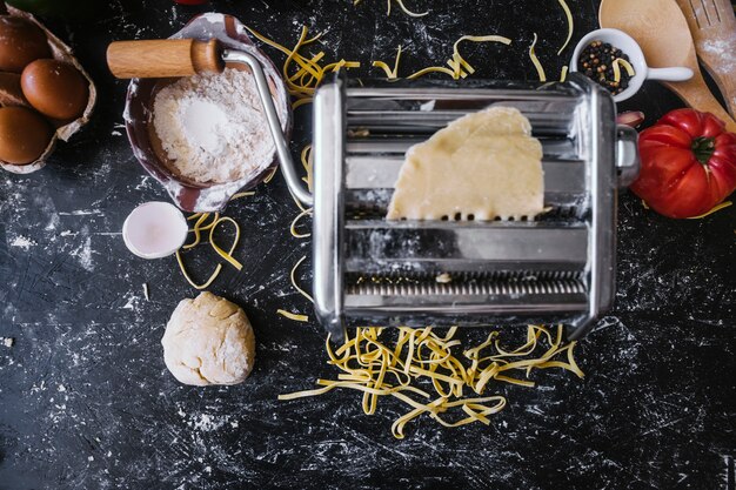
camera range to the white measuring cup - 0.68 m
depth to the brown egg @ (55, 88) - 0.65 m
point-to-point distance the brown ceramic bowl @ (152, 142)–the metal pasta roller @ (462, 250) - 0.27 m
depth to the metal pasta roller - 0.54 m
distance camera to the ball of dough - 0.67 m
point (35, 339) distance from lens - 0.71 m
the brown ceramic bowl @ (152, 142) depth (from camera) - 0.67 m
